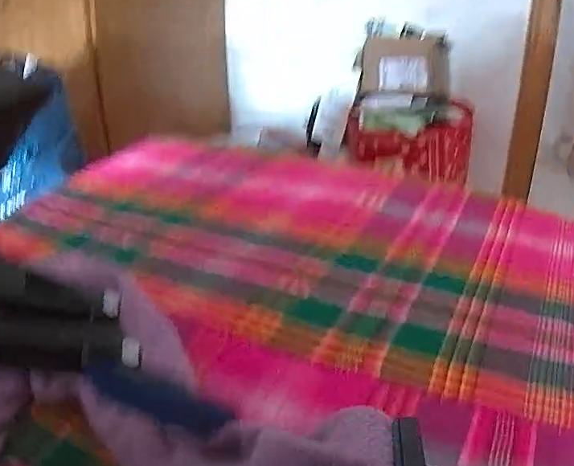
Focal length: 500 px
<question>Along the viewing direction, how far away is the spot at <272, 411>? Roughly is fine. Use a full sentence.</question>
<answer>The distance between the lens and the spot at <272, 411> is 303 mm.</answer>
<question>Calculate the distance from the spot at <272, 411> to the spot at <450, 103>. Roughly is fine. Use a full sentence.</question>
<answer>Taking depth into account, the spot at <272, 411> and the spot at <450, 103> are 1149 mm apart.</answer>
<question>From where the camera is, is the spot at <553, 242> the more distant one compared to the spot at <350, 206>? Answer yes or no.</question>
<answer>No</answer>
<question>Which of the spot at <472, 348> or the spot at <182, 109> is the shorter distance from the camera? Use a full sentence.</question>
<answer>Of the spot at <472, 348> and the spot at <182, 109>, nearest the camera position is the spot at <472, 348>.</answer>
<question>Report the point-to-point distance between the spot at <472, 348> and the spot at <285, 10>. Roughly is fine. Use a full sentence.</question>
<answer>The spot at <285, 10> lies at a distance from the spot at <472, 348> of about 1359 mm.</answer>
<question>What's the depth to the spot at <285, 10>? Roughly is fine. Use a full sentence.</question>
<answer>Relative to the camera, the spot at <285, 10> sits at a depth of 1440 mm.</answer>
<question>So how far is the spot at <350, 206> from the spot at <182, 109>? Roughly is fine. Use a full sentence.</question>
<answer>The distance from the spot at <350, 206> to the spot at <182, 109> is 1107 mm.</answer>
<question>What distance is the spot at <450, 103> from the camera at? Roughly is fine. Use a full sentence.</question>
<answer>The camera is separated from the spot at <450, 103> by 1255 mm.</answer>
